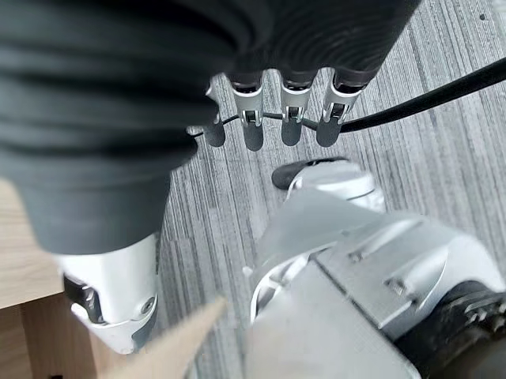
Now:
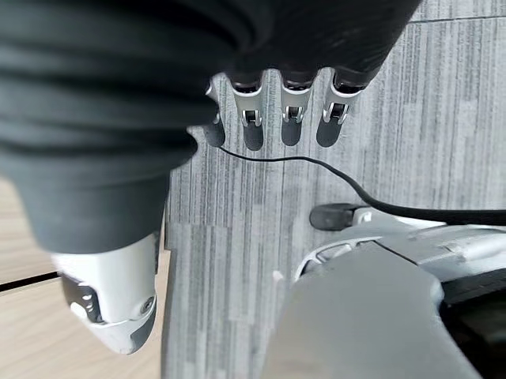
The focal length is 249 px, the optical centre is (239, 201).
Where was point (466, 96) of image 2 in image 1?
hidden
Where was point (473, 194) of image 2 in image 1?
[393, 149]
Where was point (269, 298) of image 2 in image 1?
[244, 295]
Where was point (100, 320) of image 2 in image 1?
on the gripper
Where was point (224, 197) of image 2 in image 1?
[181, 209]
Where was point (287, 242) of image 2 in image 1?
[248, 236]
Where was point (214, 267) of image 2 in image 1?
[186, 279]
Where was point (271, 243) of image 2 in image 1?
[234, 241]
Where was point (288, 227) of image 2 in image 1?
[245, 221]
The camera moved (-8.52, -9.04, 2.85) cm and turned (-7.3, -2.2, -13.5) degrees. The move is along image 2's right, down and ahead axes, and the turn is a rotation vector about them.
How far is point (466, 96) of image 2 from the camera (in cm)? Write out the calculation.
Match in image 1: hidden, so can't triangulate
Depth ≈ 52.3 cm
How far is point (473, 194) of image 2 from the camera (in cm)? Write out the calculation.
Match in image 1: (393, 149)
Lens distortion: small
With the camera's turn undone = (393, 149) rotated by (7.3, 2.2, 13.5) degrees = (423, 155)
Disparity in x = 423 − 473 = -50 px
Pixels from centre = 423 − 239 = 184 px
Depth = (focal length × move right − pixels from centre × move ahead) ÷ disparity = (249 × (-8.52) − 184 × 2.85) ÷ (-50) = (-2121.48 − 524.4) ÷ (-50) = -2645.88 ÷ (-50) = 52.9 cm
